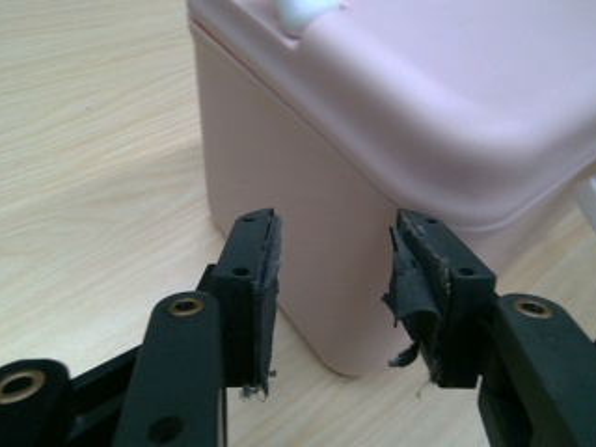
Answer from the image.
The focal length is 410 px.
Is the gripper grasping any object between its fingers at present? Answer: No, the gripper's fingers are open and nothing is held between them.
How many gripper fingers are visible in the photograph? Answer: Two gripper fingers are visible.
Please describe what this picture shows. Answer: The picture shows a black robotic gripper with worn, torn padding on its open fingers in front of a pale pink lidded container standing on a light wood-grain surface.
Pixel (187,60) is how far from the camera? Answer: approx. 15.1 inches
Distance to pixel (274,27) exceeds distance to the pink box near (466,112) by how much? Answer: approx. 1.1 inches
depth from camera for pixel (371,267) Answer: approx. 5.3 inches
